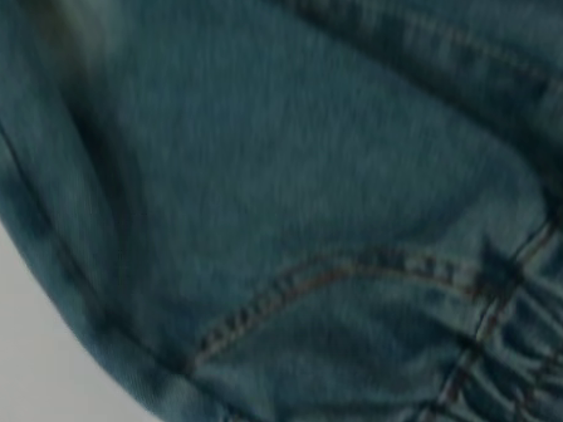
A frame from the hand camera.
The point at (275, 116) — depth? Reply in plain English. -> 299 millimetres, roughly.
How far is the point at (55, 177) from where the picture was taken? Reply in plain English. -> Roughly 316 millimetres.
If I'm looking through this camera, how far away is the point at (71, 328)? Reply in plain English. -> About 309 millimetres.
